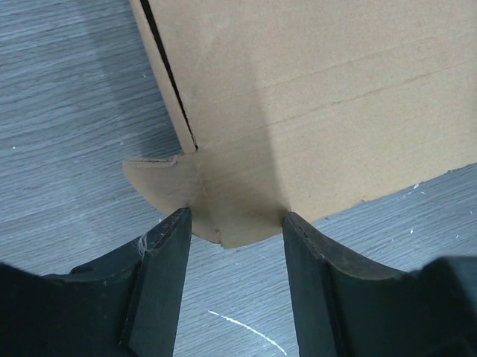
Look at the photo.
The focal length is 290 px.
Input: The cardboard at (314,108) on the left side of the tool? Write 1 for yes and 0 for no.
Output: 0
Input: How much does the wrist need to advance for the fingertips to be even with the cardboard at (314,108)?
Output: Approximately 4.0 centimetres.
